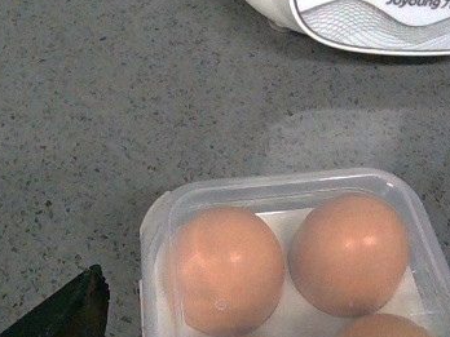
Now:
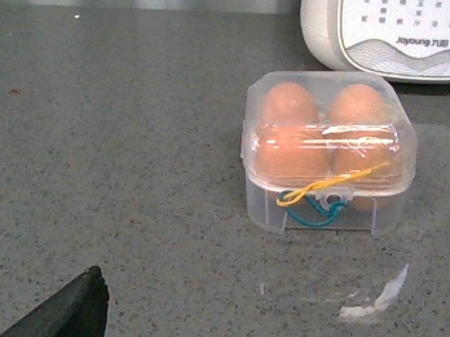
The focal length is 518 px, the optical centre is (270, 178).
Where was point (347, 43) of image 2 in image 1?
[302, 4]
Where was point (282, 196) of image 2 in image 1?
out of view
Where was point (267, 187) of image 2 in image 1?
out of view
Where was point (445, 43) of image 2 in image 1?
out of view
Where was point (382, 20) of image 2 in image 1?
out of view
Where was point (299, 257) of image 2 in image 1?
out of view
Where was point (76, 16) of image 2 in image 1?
out of view
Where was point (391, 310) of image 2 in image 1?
out of view
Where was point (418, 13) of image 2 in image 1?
out of view
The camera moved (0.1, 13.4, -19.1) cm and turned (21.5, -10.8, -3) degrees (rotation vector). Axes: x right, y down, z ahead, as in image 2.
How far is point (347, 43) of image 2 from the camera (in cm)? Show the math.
Same point in image 1: (302, 4)
Lens distortion: small
With the camera's turn undone = (302, 4) rotated by (-21.5, 10.8, 3) degrees = (403, 207)
Parallax in y = 207 - 43 = 164 px
Pixels from centre = 207 - 178 = 29 px
Depth = (focal length × move down - pixels from centre × move ahead) / parallax = (518 × 13.4 - 29 × (-19.1)) / 164 = (6941.2 - (-553.9)) / 164 = 7495.1 / 164 = 45.7 cm
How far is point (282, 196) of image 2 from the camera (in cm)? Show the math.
Same point in image 1: out of view, so can't triangulate
Estimated depth ≈ 29.1 cm
